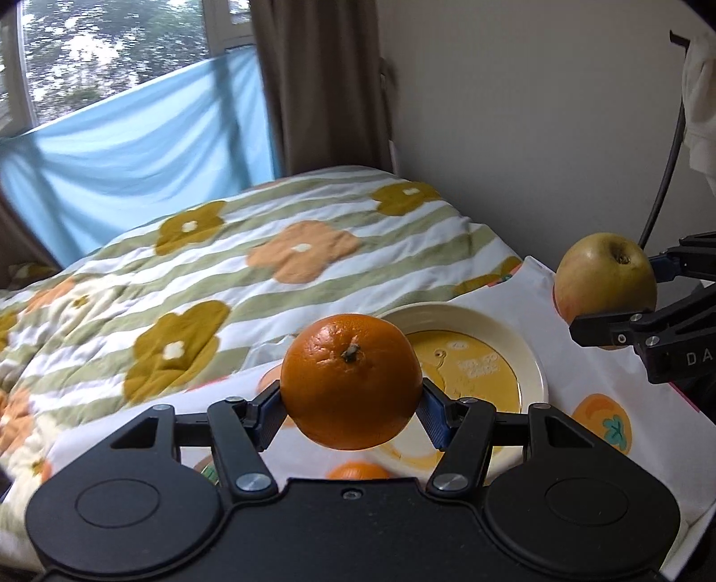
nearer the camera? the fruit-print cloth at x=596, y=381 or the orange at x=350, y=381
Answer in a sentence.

Of the two, the fruit-print cloth at x=596, y=381 and the orange at x=350, y=381, the one nearest the camera is the orange.

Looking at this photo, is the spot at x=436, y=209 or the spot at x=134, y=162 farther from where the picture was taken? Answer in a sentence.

Looking at the spot at x=436, y=209 and the spot at x=134, y=162, the one further back is the spot at x=134, y=162.

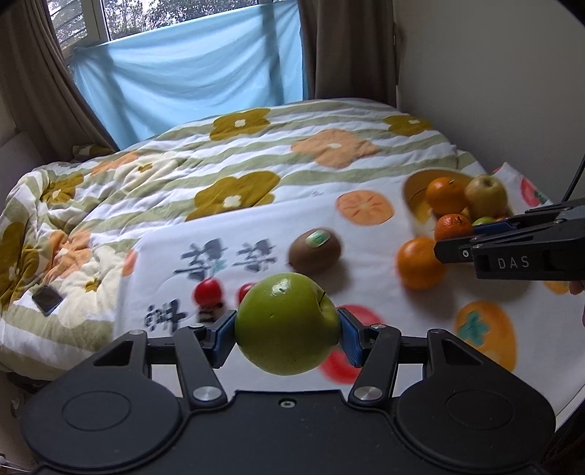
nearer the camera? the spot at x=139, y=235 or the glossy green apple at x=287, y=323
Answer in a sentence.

Of the two, the spot at x=139, y=235 and the glossy green apple at x=287, y=323, the one nearest the camera is the glossy green apple at x=287, y=323.

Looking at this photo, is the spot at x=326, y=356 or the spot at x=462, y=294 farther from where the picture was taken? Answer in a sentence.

Looking at the spot at x=326, y=356 and the spot at x=462, y=294, the one further back is the spot at x=462, y=294.

